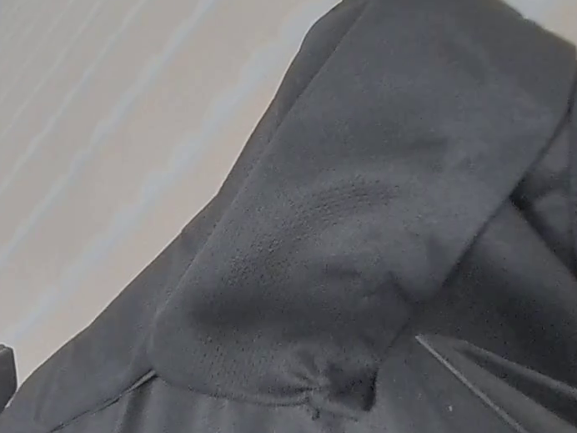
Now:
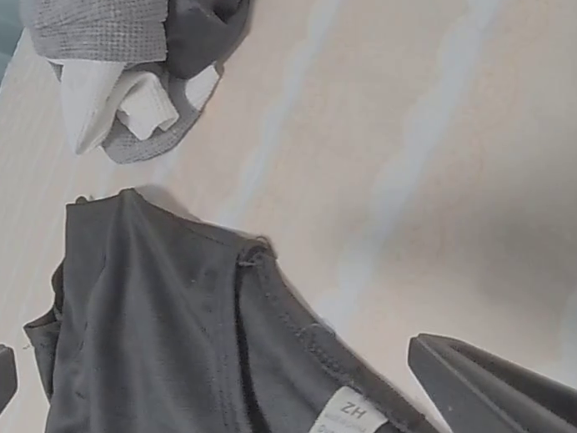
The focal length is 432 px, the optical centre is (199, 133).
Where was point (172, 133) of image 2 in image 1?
out of view
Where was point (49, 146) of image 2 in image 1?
out of view
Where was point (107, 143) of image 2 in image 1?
out of view
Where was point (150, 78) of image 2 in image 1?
out of view
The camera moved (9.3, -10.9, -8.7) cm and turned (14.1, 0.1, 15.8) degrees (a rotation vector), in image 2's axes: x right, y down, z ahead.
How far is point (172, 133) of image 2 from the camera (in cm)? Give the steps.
Same point in image 1: out of view, so can't triangulate
Depth ≈ 26.7 cm
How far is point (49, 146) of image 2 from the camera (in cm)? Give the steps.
Same point in image 1: out of view, so can't triangulate
Depth ≈ 51.2 cm
